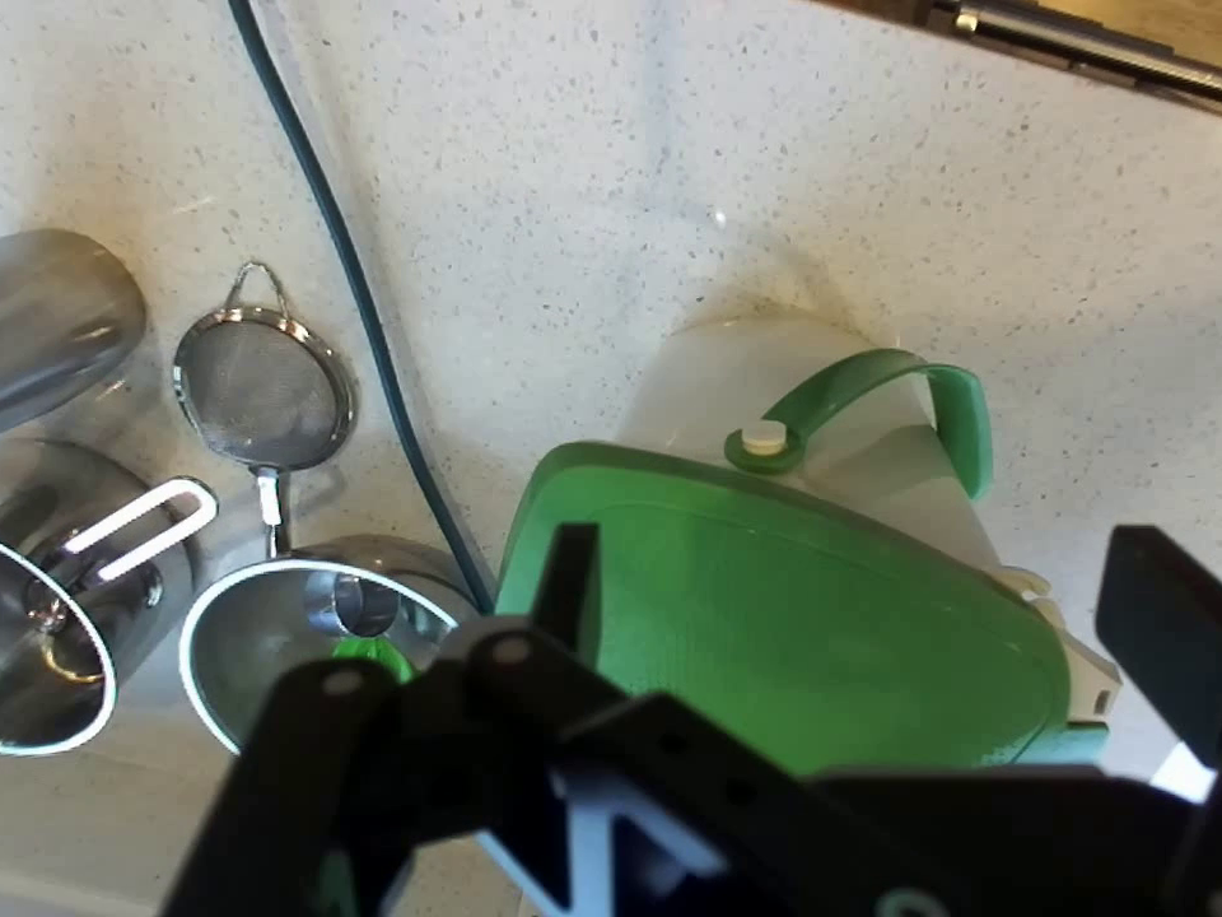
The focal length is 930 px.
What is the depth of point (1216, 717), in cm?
12.8
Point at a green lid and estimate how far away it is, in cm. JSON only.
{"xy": [838, 641], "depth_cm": 26.2}
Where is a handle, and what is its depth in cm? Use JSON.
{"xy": [176, 488], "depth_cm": 44.1}
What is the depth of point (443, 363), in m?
0.52
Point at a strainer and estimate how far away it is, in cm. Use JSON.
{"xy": [261, 377], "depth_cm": 52.1}
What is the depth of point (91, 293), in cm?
49.2
